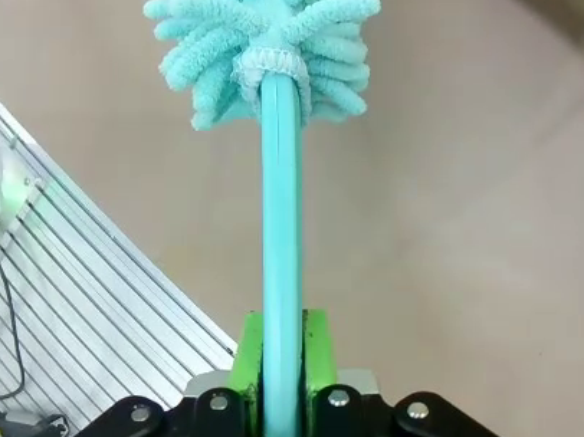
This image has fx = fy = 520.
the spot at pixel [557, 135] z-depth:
41.6 cm.
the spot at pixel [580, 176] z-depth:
41.2 cm.
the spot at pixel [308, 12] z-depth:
12.0 cm.
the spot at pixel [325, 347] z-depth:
12.7 cm.
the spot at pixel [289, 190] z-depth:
12.5 cm.
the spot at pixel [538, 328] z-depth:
42.3 cm.
